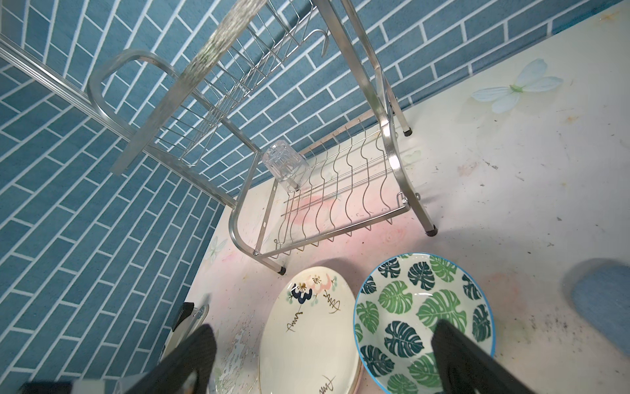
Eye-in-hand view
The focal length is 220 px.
Sorting the image centre and the leaf-patterned bowl at (416, 290) by x descending, which comes first, the centre or the object?
(A) the object
(B) the centre
A
Pulling the leaf-patterned bowl at (416, 290) to centre it in the picture: is the leading edge its left or right side?
(A) right
(B) left
B
